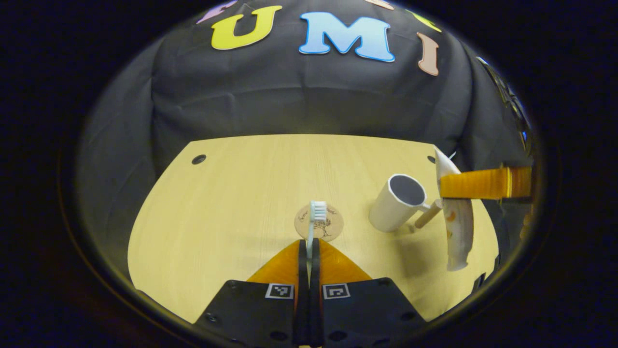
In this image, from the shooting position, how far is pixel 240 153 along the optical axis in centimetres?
49.2

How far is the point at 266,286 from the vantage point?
0.07 metres

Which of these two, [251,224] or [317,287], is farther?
[251,224]

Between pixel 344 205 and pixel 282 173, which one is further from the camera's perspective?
pixel 282 173

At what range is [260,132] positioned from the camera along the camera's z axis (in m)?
0.69

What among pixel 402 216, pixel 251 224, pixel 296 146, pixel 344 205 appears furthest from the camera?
pixel 296 146

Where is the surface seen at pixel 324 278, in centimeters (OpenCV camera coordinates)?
(1.0, 7.1, 8.0)

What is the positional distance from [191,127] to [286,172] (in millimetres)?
685

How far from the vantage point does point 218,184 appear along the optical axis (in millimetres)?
377

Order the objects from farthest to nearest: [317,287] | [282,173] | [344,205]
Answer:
1. [282,173]
2. [344,205]
3. [317,287]

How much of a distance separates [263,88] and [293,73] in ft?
0.48

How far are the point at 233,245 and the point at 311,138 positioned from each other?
0.49 m

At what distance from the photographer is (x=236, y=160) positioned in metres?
0.46

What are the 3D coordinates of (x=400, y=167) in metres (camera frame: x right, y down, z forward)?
(0.314, -0.049, 0.458)

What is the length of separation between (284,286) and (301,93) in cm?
70.5

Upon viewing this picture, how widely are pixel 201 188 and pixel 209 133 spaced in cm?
47.8

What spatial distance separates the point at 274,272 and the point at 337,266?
45 mm

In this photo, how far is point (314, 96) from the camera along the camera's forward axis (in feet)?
1.91

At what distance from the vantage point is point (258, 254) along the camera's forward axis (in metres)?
0.25

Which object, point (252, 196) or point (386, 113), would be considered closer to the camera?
point (252, 196)

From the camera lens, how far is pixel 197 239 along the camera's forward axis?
251mm

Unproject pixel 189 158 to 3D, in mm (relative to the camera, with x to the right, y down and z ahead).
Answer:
(-477, -100, 482)

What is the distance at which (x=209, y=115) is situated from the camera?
0.60 metres
